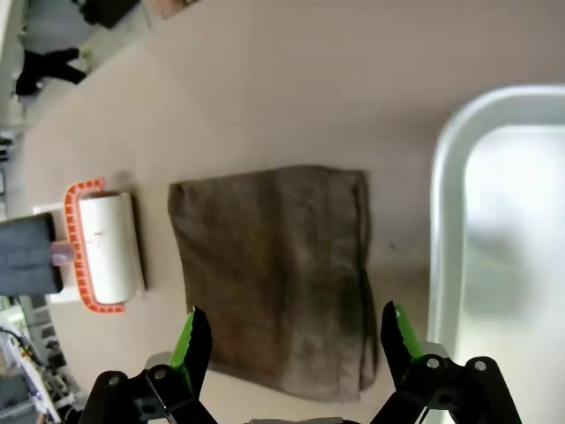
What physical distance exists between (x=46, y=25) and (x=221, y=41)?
13.006 feet

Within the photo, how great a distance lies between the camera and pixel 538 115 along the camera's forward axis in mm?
117

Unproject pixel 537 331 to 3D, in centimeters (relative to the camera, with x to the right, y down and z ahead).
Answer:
(14.8, 6.6, 13.7)

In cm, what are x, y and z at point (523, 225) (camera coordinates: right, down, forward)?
(12.8, 0.4, 13.8)

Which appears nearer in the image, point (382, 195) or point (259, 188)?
point (382, 195)

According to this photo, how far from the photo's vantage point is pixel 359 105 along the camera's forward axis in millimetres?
178

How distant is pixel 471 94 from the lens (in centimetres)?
14.4

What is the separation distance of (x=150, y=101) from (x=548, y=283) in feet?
1.109

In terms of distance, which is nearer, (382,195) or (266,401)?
(382,195)

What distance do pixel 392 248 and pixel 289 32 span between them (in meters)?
0.155

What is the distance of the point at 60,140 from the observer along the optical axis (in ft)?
1.312

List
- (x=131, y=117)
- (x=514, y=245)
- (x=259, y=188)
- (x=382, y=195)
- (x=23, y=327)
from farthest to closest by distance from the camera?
1. (x=23, y=327)
2. (x=131, y=117)
3. (x=259, y=188)
4. (x=382, y=195)
5. (x=514, y=245)

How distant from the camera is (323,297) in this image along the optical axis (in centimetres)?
19.6

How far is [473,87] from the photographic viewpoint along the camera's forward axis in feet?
0.466

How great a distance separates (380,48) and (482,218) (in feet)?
0.366

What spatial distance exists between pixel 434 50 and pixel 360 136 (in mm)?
68

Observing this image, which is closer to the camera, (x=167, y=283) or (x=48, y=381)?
(x=167, y=283)

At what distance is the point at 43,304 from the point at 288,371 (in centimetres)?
199.0

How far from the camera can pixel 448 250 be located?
147 millimetres

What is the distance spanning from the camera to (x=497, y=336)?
151 millimetres

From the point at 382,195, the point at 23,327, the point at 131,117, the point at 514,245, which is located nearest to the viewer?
the point at 514,245

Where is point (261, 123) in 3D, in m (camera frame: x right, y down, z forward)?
(-0.014, -0.065, 0.214)

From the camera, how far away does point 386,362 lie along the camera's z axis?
19.3cm
